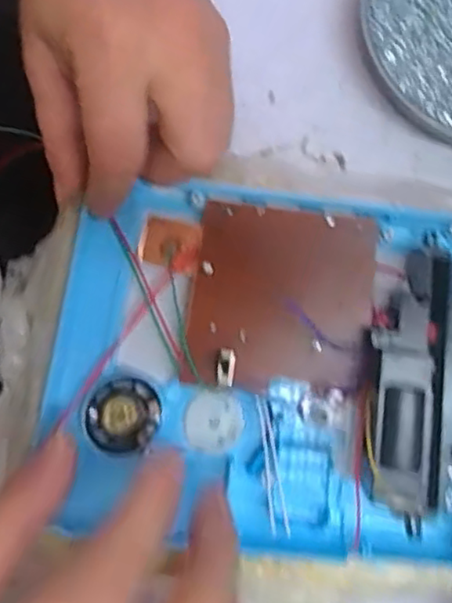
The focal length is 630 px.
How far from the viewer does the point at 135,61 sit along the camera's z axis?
0.211 metres

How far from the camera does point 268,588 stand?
25.7 cm

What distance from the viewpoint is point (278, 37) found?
0.306 m

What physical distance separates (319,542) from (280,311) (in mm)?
84

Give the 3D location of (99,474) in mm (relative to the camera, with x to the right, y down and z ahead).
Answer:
(-44, 59, 258)

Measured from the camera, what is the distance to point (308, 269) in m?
0.261

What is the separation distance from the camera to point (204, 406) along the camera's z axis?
10.47 inches

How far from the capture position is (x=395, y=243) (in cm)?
26.2

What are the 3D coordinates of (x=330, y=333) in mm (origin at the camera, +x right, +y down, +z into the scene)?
(43, 11, 261)

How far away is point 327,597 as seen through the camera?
0.855 ft

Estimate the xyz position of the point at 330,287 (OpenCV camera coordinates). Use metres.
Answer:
(0.044, -0.007, 0.260)

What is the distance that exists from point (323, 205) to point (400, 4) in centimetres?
12.0

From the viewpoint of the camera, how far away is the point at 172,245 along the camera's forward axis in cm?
27.1

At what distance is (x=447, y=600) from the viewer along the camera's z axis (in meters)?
0.295

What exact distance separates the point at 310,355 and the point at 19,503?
11.1 centimetres
